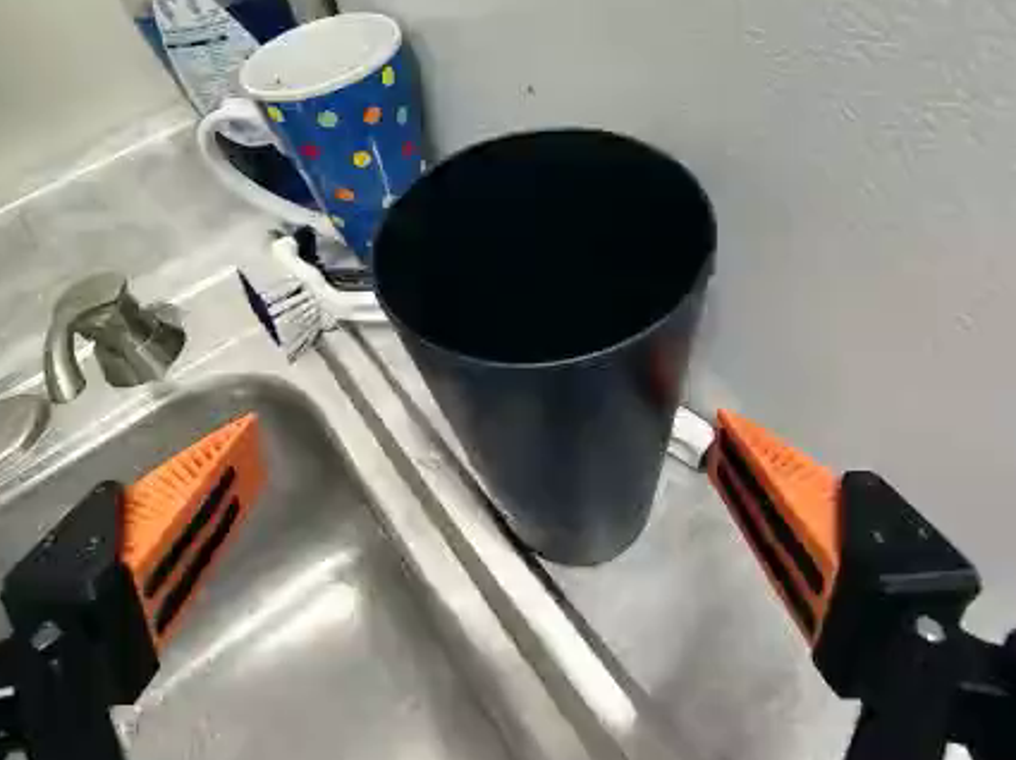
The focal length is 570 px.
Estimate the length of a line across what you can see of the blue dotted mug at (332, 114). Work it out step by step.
True size ~ 14.1 cm
Opposite edges: (271, 211), (392, 19)
Size in pixels = sqrt((392 - 271)**2 + (211 - 19)**2) = 227 px
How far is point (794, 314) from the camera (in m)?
0.18
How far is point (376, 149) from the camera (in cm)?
31.0
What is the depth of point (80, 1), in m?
0.35
